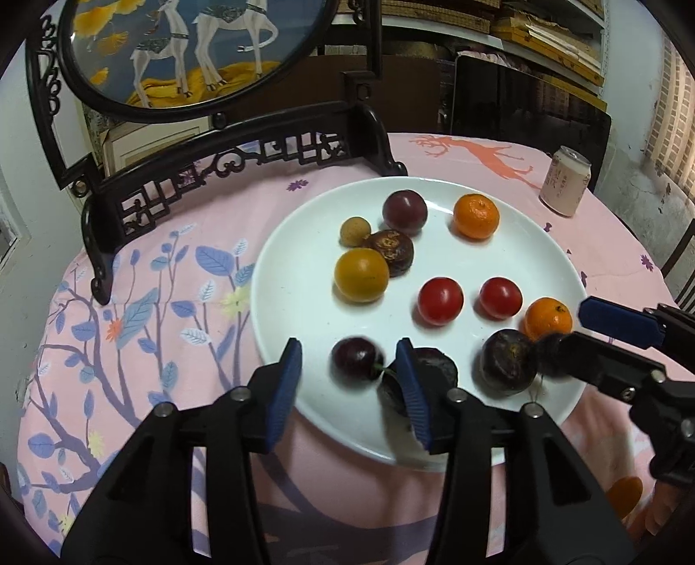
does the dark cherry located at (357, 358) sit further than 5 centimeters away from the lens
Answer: Yep.
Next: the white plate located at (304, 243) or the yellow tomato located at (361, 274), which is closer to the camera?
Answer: the yellow tomato
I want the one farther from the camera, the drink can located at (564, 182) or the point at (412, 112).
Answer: The point at (412, 112), it's more distant.
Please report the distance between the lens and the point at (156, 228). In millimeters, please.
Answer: I'd estimate 256 millimeters.
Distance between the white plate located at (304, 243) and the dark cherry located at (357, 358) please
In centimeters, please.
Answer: It's about 11.2 centimeters.
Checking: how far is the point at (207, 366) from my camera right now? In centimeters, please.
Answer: Roughly 15.7 centimeters from the viewpoint.
